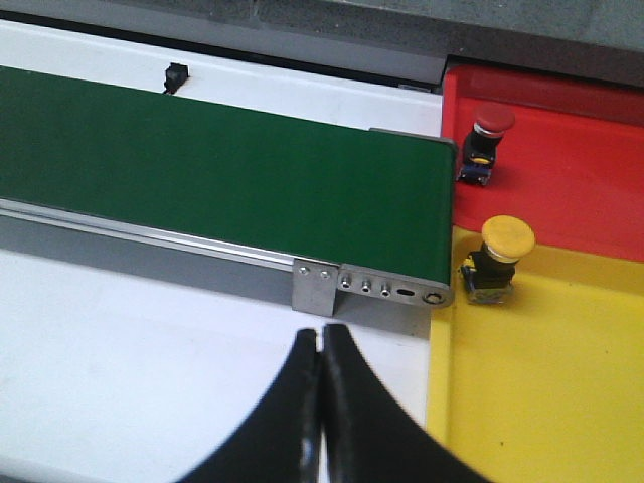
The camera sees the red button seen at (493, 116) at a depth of 18 inches.
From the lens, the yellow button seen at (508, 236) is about 14 inches away.
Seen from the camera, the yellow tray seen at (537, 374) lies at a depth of 15 inches.
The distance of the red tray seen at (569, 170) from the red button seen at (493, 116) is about 5 inches.
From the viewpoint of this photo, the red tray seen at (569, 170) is 20 inches away.
